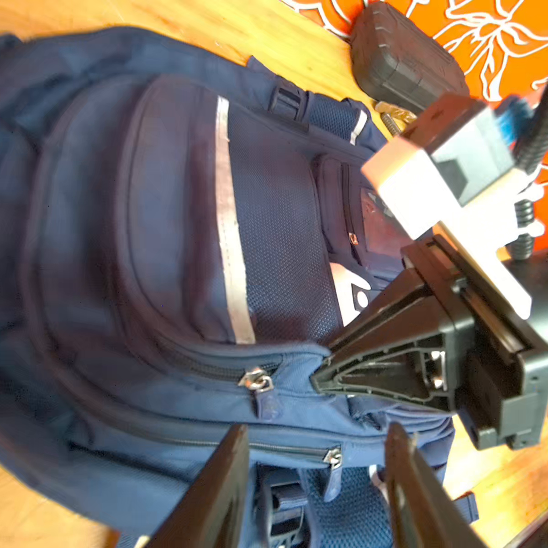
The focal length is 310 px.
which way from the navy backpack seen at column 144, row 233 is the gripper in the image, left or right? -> Right
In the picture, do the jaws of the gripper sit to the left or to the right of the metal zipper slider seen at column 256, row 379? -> Right
